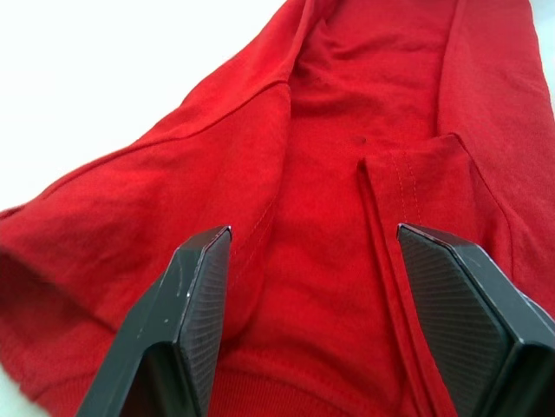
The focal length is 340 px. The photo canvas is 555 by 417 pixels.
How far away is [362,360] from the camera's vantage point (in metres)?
0.110

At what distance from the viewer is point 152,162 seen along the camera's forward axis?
136mm

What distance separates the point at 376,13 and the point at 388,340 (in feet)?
0.697

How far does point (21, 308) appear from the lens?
0.335 ft

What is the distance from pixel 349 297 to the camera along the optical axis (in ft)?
0.400

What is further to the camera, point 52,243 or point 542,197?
point 542,197

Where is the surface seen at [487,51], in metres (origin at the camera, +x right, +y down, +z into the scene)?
(0.133, -0.099, 0.213)

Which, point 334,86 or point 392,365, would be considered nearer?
point 392,365

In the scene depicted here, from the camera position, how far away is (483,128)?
17.4 cm

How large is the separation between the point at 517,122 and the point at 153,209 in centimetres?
18.8

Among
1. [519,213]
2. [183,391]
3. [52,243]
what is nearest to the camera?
[183,391]

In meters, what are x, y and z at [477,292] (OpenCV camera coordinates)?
(0.037, 0.016, 0.063)

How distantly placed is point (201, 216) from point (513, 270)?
12.1 centimetres

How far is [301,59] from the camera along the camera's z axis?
0.631 feet

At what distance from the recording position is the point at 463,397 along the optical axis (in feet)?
0.217

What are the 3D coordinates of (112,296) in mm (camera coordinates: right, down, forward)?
(-53, 28, 107)

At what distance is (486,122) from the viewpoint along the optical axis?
6.95 inches

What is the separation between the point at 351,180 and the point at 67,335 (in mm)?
120

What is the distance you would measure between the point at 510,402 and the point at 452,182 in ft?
0.348

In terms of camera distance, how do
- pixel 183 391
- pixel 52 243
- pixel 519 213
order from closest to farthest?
pixel 183 391 → pixel 52 243 → pixel 519 213

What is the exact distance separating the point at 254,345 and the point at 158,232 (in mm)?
51

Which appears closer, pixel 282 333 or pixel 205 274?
pixel 205 274

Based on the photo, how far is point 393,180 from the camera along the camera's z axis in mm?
147
